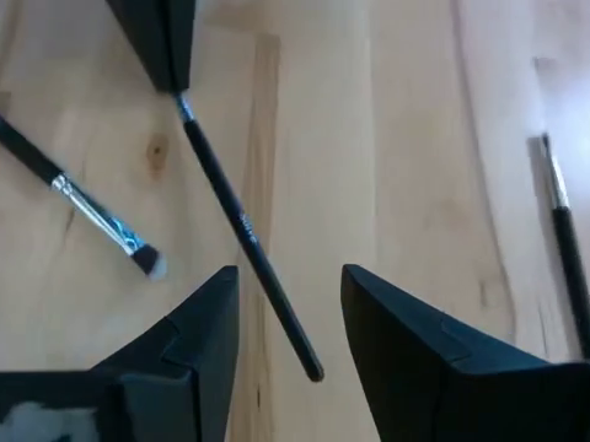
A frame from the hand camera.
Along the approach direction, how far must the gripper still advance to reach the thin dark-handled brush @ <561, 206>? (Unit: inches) 2.8
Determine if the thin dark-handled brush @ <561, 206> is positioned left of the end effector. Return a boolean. false
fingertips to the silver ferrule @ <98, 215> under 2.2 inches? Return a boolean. false
